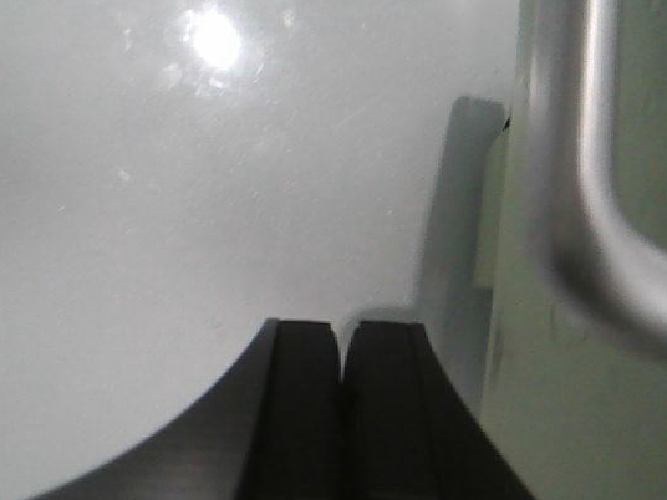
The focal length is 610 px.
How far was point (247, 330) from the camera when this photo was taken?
0.314 m

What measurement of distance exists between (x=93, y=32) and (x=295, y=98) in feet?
0.359

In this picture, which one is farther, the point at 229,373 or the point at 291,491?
the point at 229,373

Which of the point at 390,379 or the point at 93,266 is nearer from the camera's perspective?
the point at 390,379

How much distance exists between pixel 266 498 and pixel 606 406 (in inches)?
4.50

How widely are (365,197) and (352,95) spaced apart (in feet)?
0.199

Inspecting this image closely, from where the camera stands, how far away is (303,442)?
0.272 ft

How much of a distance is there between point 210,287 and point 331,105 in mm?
123

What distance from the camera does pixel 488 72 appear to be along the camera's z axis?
373mm

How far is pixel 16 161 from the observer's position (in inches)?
11.83

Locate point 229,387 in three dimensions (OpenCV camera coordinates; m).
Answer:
(-0.015, 0.020, 0.091)

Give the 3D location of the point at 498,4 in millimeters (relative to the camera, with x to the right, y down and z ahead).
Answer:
(105, -156, 382)

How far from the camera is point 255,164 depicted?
329mm

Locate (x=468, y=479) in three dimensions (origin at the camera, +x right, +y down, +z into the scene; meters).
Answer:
(0.016, 0.028, 0.075)

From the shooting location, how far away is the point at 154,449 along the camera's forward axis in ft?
0.250

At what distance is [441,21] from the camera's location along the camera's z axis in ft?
1.216

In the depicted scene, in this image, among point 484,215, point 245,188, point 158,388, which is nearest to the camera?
point 158,388

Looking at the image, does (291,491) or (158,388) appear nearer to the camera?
(291,491)

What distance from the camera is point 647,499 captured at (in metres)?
0.139

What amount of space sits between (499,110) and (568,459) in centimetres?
25.0

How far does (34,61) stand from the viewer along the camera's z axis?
1.016 feet

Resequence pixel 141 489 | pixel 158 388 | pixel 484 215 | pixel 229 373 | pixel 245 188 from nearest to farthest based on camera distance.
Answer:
1. pixel 141 489
2. pixel 229 373
3. pixel 158 388
4. pixel 245 188
5. pixel 484 215

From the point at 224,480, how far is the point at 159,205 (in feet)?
0.851
